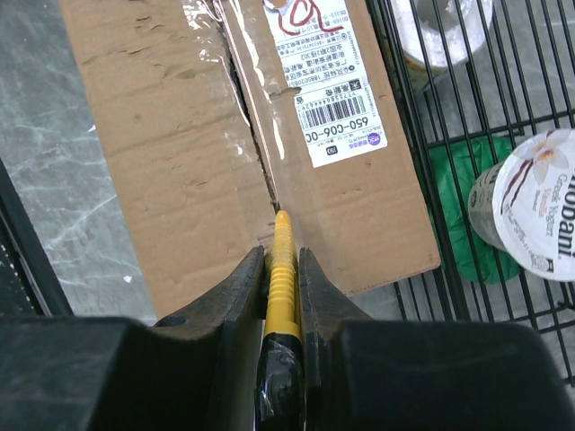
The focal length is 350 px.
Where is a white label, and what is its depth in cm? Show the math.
Pixel: (312, 30)
Endpoints: (289, 84), (362, 62)
Apparent size = sqrt((362 - 289)^2 + (84 - 62)^2) = 76 px
True size: about 4.9 cm
Distance from the camera = focal length * true size / apparent size = 350 * 4.9 / 76 = 22.6 cm
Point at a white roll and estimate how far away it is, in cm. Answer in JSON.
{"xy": [404, 15], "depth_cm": 30.0}
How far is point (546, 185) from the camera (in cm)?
22.2
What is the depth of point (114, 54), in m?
0.217
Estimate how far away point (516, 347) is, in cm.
3.2
